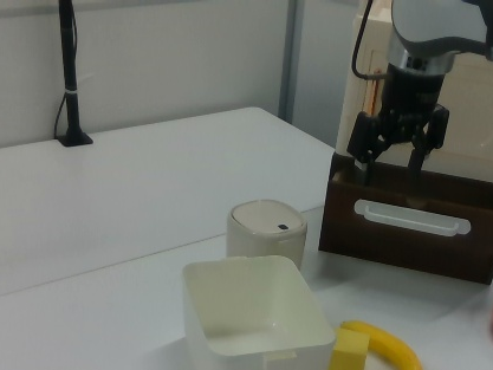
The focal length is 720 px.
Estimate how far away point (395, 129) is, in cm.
96.5
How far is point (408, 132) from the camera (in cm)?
98.4
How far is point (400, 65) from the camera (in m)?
0.904
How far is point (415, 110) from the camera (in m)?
0.933
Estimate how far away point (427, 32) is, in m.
0.748
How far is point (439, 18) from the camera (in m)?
0.733
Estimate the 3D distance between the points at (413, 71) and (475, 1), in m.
0.209
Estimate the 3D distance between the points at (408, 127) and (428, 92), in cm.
6.5
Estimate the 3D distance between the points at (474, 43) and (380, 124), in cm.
25.0
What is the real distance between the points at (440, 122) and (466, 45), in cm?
27.9
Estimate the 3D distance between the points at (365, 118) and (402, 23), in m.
0.189
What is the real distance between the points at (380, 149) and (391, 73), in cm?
10.0
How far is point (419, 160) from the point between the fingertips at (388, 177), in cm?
5.1
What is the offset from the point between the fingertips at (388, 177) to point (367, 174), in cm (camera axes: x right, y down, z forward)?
-3.6, 0.1, -4.0
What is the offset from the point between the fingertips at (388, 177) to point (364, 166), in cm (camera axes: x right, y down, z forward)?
-4.0, -0.9, -4.8
